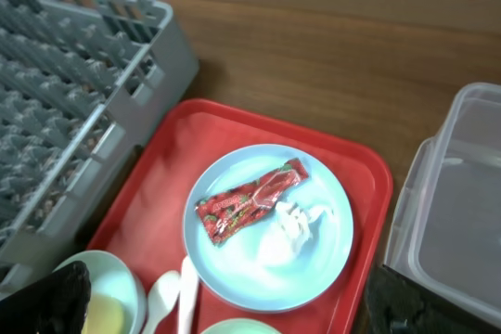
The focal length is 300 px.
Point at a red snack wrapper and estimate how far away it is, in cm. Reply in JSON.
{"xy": [235, 208], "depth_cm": 35.2}
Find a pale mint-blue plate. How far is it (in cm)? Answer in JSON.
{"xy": [263, 289], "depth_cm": 31.6}
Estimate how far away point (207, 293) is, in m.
0.331
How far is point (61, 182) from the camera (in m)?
0.332
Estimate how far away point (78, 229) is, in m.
0.368
